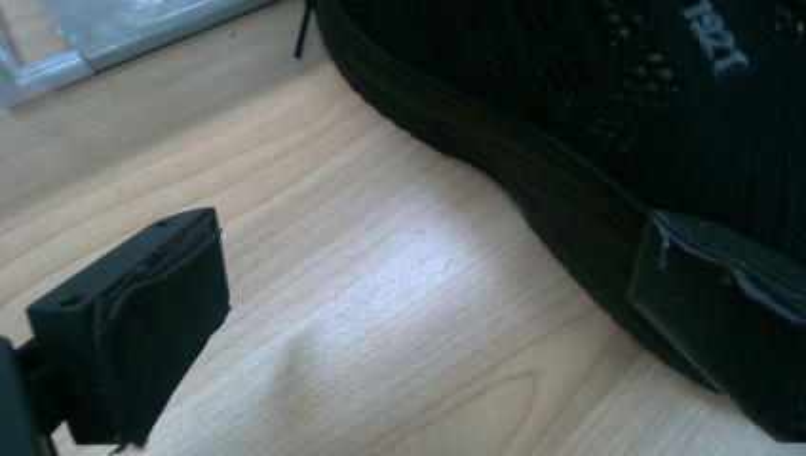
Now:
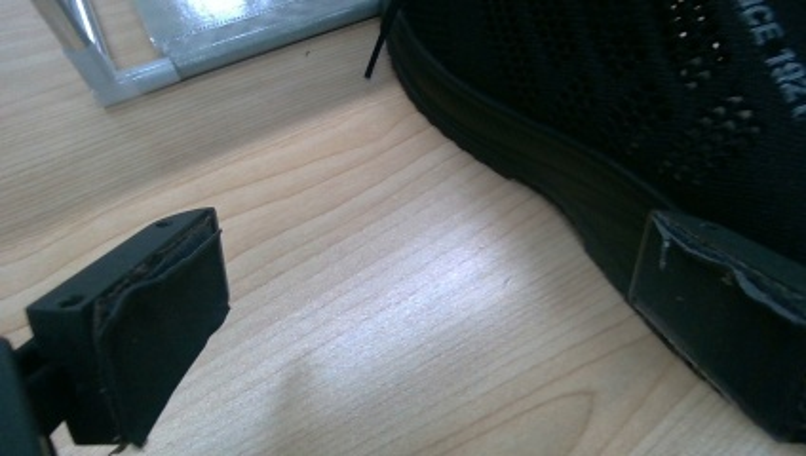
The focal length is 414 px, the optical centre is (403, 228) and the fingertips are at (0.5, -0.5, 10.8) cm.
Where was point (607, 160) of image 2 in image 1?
[537, 131]
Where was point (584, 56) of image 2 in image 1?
[505, 19]
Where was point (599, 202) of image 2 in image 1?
[535, 175]
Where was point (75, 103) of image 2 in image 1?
out of view
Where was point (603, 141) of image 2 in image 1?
[531, 111]
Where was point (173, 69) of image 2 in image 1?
[83, 62]
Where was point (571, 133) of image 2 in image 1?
[500, 105]
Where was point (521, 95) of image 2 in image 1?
[449, 67]
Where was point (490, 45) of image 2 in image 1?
[412, 14]
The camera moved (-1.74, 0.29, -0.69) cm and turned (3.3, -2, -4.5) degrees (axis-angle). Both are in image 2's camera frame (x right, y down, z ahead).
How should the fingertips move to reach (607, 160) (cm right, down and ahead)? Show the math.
Match in image 1: (537, 131)
Lens distortion: small
Without the rotation = (537, 131) rotated by (-3.3, 2, 4.5) degrees = (558, 166)
Disparity in x = 558 - 607 = -49 px
Pixels from centre = 558 - 403 = 155 px
Depth = (focal length · move right - pixels from centre · move ahead) / disparity = (414 · (-1.74) - 155 · (-0.69)) / (-49) = (-720.36 - (-106.95)) / (-49) = -613.41 / (-49) = 12.5 cm
Right of the camera = (x - centre x) · depth / focal length = (607 - 403) · 12.5 / 414 = 6.2 cm
Down from the camera = (y - centre y) · depth / focal length = (160 - 228) · 12.5 / 414 = -2.1 cm
From the fingertips = (right, down, depth) - fingertips = (6.2, -2.1, 12.5) - (0.5, -0.5, 10.8) = (5.7, -1.6, 1.7) cm
Would the fingertips close on that exact spot? no
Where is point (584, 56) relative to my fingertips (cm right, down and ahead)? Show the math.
Match in image 1: (505, 19)
Lens distortion: small
Without the rotation = (505, 19) rotated by (-3.3, 2, 4.5) degrees = (533, 55)
Disparity in x = 533 - 584 = -51 px
Pixels from centre = 533 - 403 = 130 px
Depth = (focal length · move right - pixels from centre · move ahead) / disparity = (414 · (-1.74) - 130 · (-0.69)) / (-51) = (-720.36 - (-89.7)) / (-51) = -630.66 / (-51) = 12.4 cm
Right of the camera = (x - centre x) · depth / focal length = (584 - 403) · 12.4 / 414 = 5.4 cm
Down from the camera = (y - centre y) · depth / focal length = (56 - 228) · 12.4 / 414 = -5.2 cm
From the fingertips = (right, down, depth) - fingertips = (5.4, -5.2, 12.4) - (0.5, -0.5, 10.8) = (4.9, -4.7, 1.6) cm
Would the fingertips close on that exact spot? no
